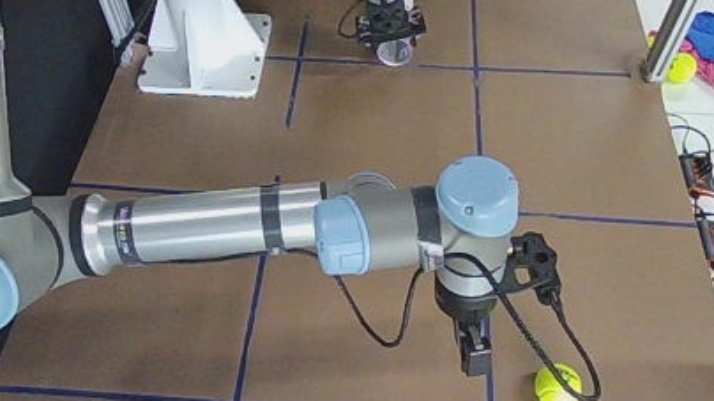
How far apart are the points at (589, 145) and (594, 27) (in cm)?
38.8
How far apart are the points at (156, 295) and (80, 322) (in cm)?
13.1
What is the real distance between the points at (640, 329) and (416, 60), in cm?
74.2
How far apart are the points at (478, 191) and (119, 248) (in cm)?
40.3
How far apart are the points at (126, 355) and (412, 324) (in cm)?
47.5
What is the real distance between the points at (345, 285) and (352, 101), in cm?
45.4
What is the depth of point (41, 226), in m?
0.667
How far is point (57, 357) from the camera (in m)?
1.065
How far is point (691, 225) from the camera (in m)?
1.220
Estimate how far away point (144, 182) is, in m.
1.271
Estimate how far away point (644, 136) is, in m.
1.349
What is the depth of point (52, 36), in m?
1.327
